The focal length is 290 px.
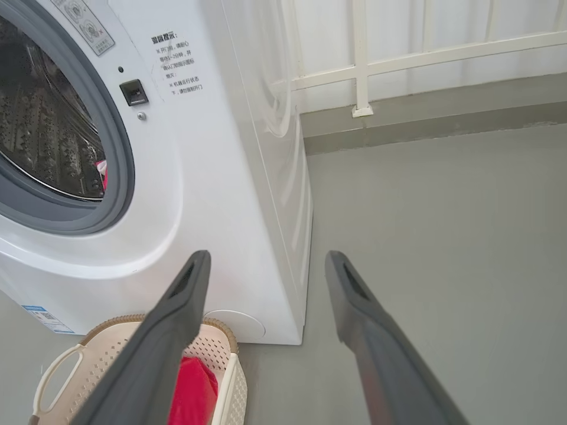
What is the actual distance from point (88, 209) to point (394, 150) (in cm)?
87.2

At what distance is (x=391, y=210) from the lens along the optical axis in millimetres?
748

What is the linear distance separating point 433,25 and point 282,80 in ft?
2.608

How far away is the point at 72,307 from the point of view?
51.3cm

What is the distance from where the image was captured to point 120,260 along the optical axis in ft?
1.388

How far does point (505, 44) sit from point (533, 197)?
0.589 metres

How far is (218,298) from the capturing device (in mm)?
430

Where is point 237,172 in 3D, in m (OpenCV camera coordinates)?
(-0.046, -0.040, 0.284)

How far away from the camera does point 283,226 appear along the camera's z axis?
1.349 ft

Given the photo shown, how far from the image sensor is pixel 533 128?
90.0 cm

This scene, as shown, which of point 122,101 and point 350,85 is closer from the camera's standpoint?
point 122,101

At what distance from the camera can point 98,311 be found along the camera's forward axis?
0.508m

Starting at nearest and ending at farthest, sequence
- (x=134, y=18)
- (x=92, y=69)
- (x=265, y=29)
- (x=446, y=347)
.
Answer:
(x=134, y=18)
(x=92, y=69)
(x=265, y=29)
(x=446, y=347)

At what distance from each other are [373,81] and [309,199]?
667 millimetres

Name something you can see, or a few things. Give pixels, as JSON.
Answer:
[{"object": "grey ring", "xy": [122, 171]}]

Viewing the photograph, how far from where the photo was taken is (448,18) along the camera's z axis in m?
0.943

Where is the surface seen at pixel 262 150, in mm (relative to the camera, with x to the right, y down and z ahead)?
(-24, -70, 327)

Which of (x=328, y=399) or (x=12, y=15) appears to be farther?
(x=328, y=399)
